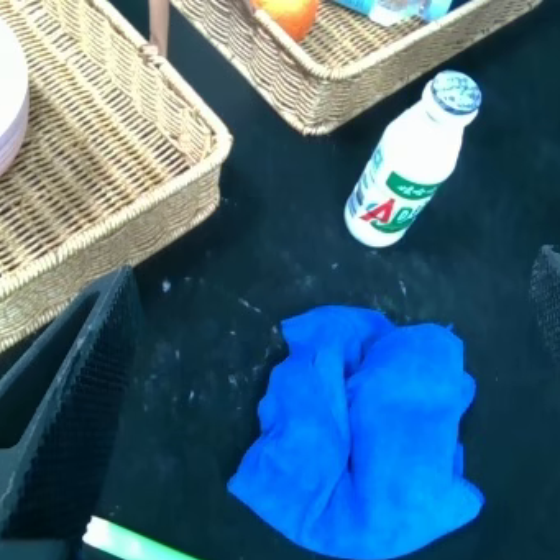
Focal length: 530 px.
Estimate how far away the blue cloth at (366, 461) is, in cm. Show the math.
True size ≈ 14.6 cm
Edges: (334, 556), (412, 325)
Size in pixels = √((412 − 334)² + (556 − 325)²) = 244 px
Depth = focal length × true size / size in pixels = 530 × 14.6 / 244 = 31.7 cm
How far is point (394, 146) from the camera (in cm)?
33.7
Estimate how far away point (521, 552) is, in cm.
34.2
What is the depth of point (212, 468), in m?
0.327
